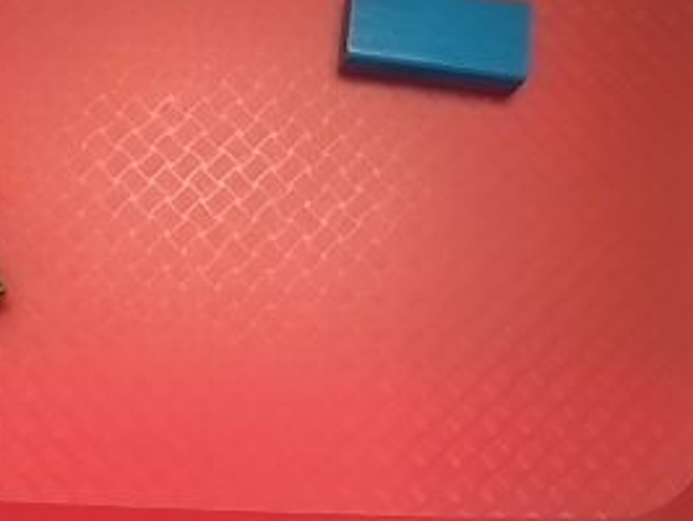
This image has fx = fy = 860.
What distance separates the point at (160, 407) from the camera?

Approximately 27.5 centimeters.

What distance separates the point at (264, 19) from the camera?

Approximately 30.2 centimeters.

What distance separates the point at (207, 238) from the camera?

Approximately 28.7 centimeters.

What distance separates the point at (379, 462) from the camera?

Approximately 28.8 centimeters.

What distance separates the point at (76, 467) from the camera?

Approximately 26.6 centimeters.

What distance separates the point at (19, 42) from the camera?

Approximately 28.2 centimeters.

